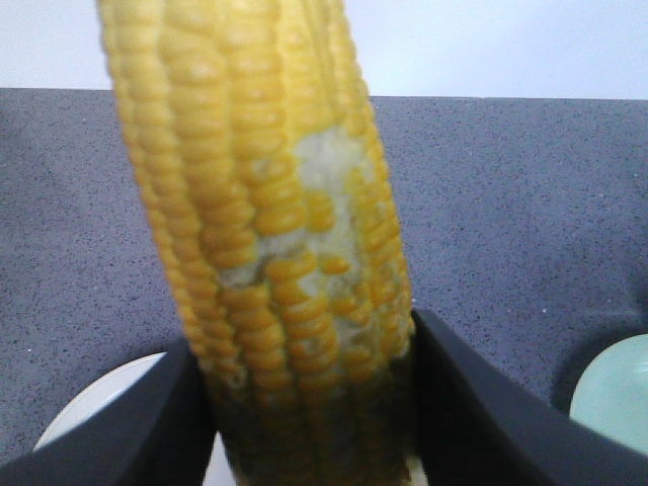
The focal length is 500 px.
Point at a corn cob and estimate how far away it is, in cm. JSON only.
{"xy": [246, 115], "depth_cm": 7.4}
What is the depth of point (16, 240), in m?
0.462
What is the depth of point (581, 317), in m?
0.432
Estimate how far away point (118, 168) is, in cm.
51.3
